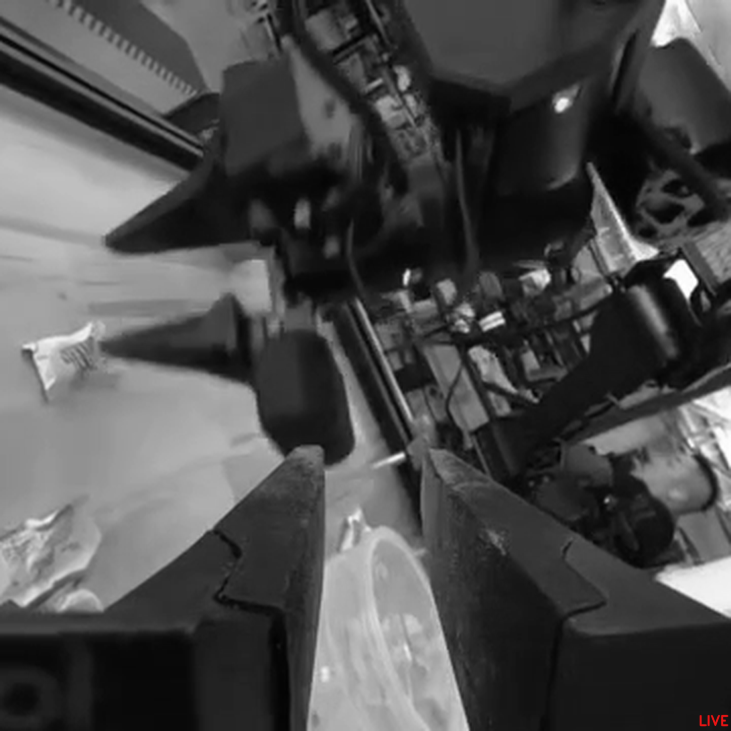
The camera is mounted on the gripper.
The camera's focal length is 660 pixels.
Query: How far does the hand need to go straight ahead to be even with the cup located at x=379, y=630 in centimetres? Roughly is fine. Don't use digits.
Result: thirteen centimetres
